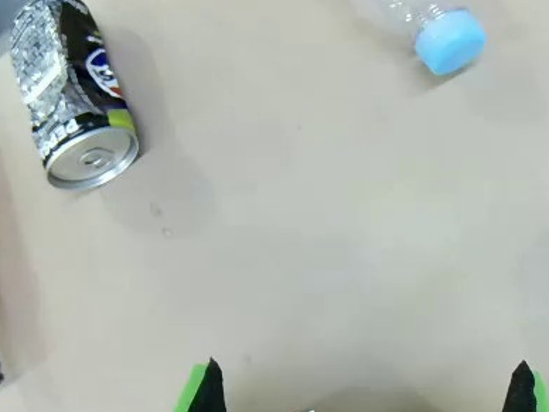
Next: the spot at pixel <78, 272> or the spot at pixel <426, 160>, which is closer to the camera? The spot at pixel <426, 160> is nearer the lens.
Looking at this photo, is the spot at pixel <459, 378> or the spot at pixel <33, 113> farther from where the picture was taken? The spot at pixel <33, 113>.
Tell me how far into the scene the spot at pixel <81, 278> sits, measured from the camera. Somewhere near 27.6 cm.
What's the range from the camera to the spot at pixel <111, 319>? It's roughly 26.7 cm from the lens.
